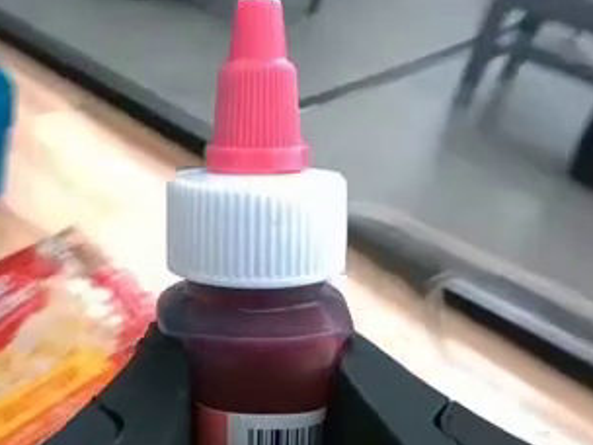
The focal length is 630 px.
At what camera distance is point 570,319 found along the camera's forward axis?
35.3 centimetres

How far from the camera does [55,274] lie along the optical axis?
0.28 m

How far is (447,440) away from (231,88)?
0.175 ft

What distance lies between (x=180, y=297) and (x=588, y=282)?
2159 mm

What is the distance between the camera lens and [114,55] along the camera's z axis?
264.5 cm

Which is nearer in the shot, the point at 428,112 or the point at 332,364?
the point at 332,364

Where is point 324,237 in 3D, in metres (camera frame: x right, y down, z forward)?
(0.003, 0.002, 0.088)

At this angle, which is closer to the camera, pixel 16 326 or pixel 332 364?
pixel 332 364

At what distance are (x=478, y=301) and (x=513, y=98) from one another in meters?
3.06

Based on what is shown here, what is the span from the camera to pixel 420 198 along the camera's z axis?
7.385 feet

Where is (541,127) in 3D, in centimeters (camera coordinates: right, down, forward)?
(105.2, -41.1, 296.8)

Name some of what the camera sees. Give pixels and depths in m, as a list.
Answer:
- red sauce bottle (256, 340): 0.084 m

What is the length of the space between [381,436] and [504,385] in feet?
0.87

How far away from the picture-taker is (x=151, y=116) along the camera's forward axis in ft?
1.46

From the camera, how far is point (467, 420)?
0.238 feet

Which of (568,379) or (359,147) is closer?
(568,379)

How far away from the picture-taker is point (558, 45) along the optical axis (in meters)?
3.07

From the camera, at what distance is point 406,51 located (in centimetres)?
341.4
